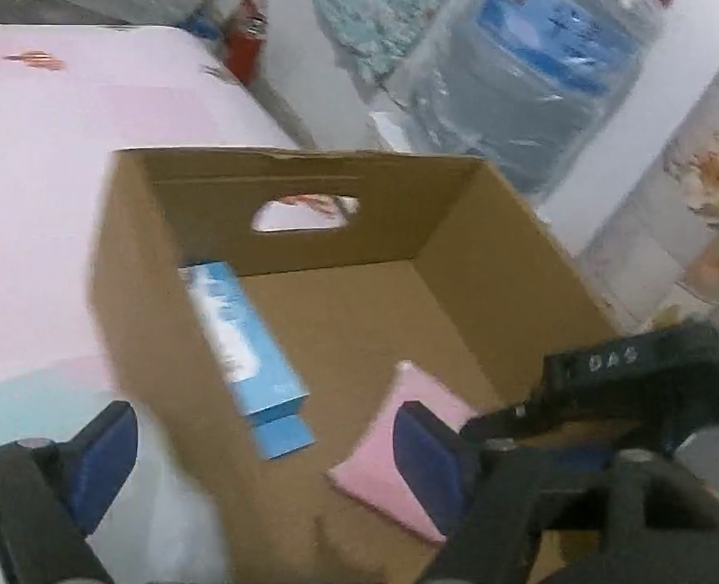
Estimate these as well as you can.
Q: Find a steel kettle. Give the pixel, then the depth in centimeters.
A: This image doesn't seem to have a steel kettle in it.
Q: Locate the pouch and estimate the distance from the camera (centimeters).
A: (x=374, y=459), 37 centimetres
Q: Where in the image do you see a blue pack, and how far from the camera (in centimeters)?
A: (x=243, y=351), 36 centimetres
